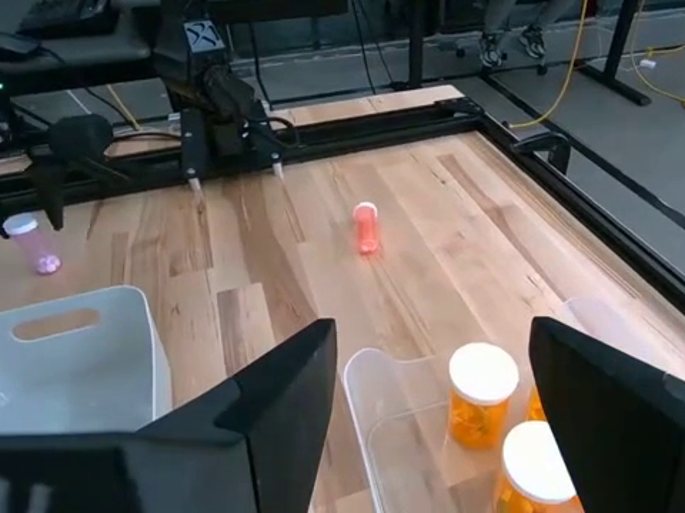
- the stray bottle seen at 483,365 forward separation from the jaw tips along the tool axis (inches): 6.5
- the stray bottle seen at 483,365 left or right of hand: right
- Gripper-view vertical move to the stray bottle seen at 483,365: down
